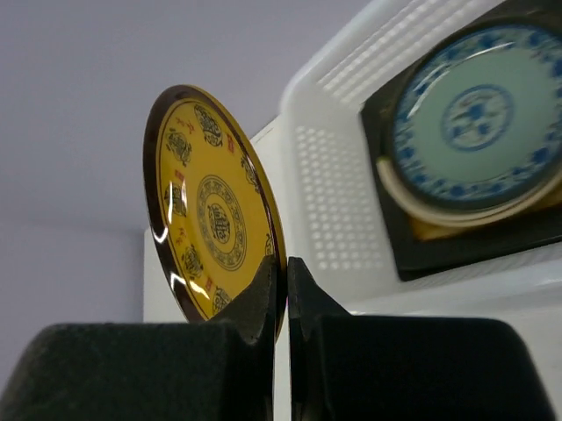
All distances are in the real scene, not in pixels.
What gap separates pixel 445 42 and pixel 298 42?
202 mm

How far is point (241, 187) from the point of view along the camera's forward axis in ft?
0.555

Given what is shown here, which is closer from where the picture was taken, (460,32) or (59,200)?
(460,32)

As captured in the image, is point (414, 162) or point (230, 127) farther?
point (414, 162)

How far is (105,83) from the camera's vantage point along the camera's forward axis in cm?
45.9

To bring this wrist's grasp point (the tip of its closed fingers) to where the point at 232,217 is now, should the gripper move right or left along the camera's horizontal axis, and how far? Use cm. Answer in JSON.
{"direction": "left", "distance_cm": 2.5}

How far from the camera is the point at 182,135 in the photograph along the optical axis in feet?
0.637

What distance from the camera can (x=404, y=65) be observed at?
1.175ft

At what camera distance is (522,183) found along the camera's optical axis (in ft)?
0.819

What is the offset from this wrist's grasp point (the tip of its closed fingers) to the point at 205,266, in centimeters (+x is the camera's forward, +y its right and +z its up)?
(5.0, -4.4, -0.7)

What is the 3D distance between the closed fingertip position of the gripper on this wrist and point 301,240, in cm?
20.1

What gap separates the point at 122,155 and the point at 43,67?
199 mm

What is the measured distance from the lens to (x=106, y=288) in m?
0.906

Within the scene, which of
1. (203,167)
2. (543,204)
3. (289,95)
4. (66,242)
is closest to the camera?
(203,167)

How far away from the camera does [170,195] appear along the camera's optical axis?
0.208 m

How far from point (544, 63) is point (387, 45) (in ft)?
0.463

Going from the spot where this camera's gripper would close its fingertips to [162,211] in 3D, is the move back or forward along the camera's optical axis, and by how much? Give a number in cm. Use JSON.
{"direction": "forward", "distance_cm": 6.2}

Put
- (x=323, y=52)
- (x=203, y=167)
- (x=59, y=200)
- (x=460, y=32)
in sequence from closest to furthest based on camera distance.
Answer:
(x=203, y=167) → (x=460, y=32) → (x=323, y=52) → (x=59, y=200)

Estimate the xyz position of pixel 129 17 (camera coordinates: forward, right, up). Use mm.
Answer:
(383, -175, 219)

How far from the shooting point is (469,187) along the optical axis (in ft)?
0.897

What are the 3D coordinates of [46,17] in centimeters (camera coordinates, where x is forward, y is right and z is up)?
(36.8, -25.7, 21.1)

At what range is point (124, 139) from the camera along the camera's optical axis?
0.567 m

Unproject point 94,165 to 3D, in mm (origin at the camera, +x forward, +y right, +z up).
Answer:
(618, -344, 86)

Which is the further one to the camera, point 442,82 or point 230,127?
point 442,82

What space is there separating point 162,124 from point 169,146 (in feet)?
0.041

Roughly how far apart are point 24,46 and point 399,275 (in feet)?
1.623

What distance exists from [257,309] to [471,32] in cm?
31.8
